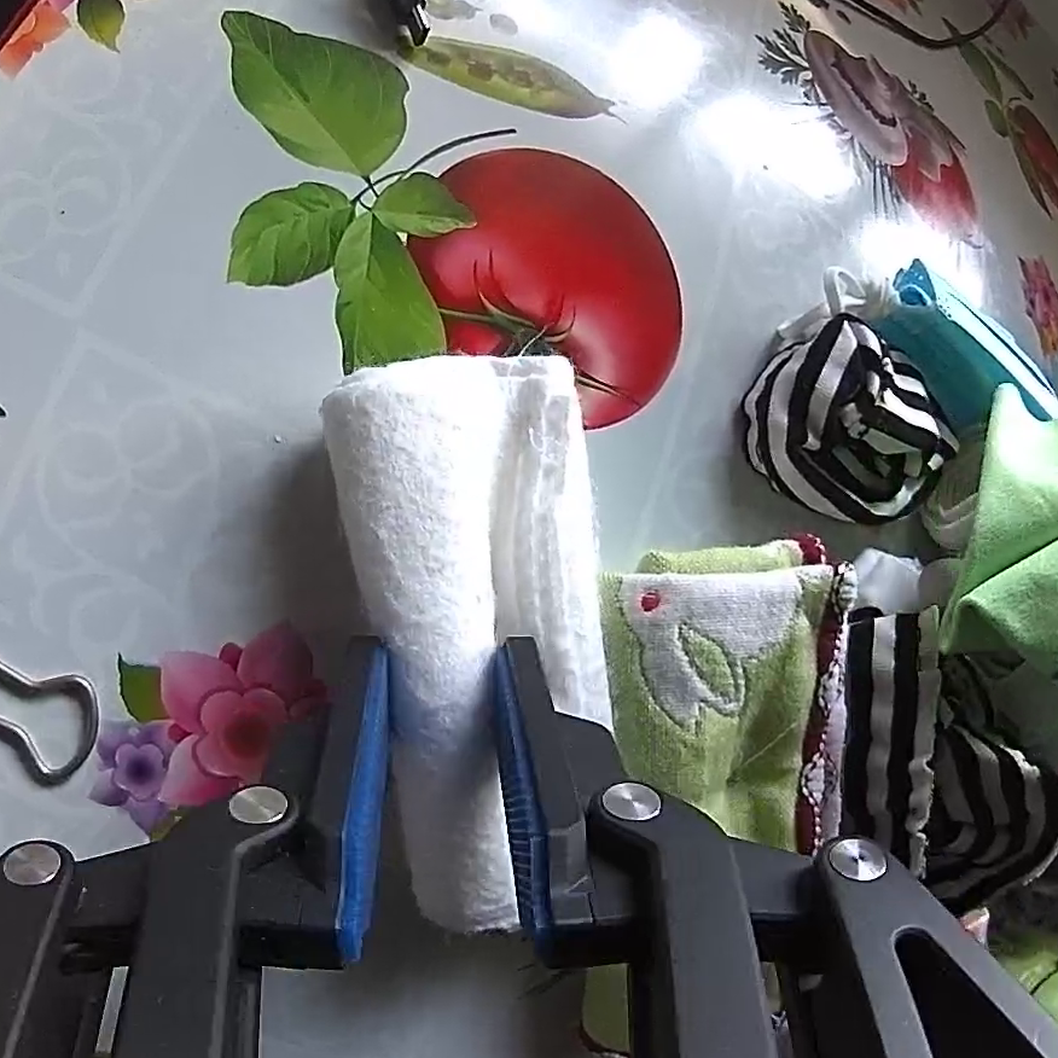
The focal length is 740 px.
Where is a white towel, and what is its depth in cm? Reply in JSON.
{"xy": [454, 454], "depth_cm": 11.8}
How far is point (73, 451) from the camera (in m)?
0.127
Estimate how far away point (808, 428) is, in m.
0.157
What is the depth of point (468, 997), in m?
0.136
